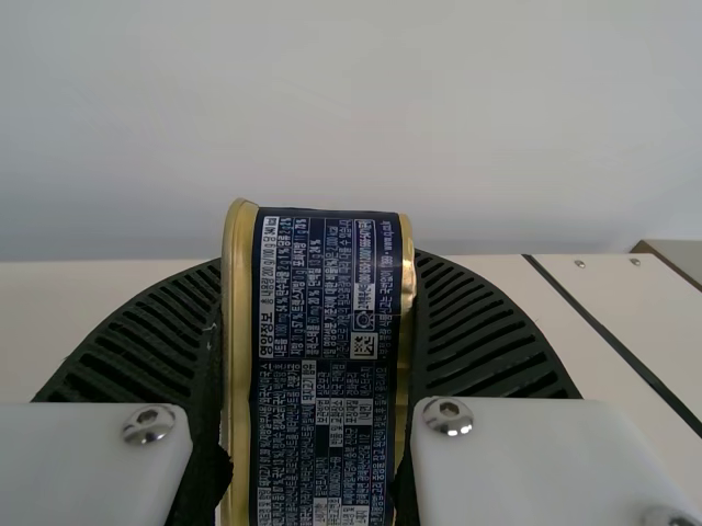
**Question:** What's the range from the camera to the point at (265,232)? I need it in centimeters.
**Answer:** 10.4

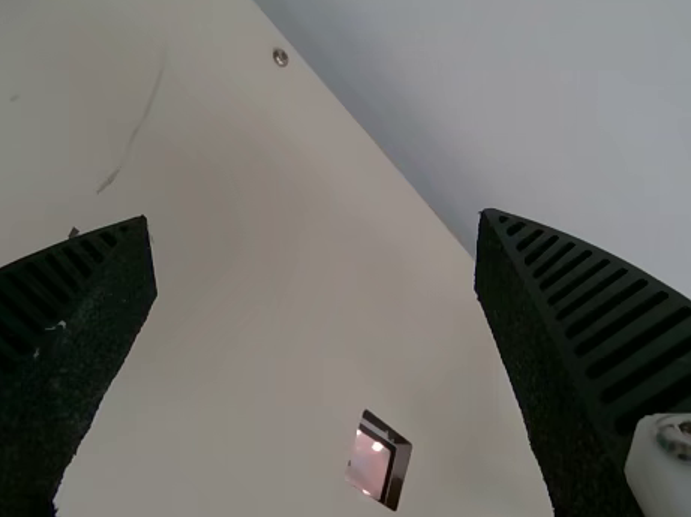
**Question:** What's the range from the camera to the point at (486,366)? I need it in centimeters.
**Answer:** 57.6

